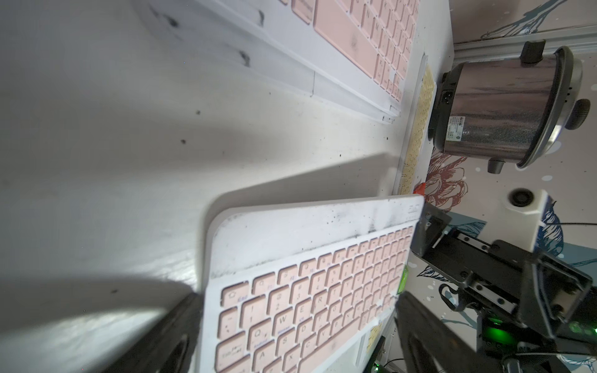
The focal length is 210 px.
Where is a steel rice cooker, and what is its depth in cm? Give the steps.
Pixel: (503, 106)
Opposite edges: (492, 61), (527, 166)
Span in the image = √((527 - 492)² + (166 - 61)²) = 111 px
Actual span ≈ 19.8 cm
Depth = focal length × actual span / span in the image = 210 × 19.8 / 111 = 37.5 cm
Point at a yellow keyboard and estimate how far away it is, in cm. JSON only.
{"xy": [420, 109], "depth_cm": 35.0}
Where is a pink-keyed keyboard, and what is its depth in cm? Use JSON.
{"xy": [310, 290], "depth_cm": 13.5}
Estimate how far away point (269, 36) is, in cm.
8.5
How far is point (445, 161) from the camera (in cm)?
63.4
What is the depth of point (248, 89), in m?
0.093
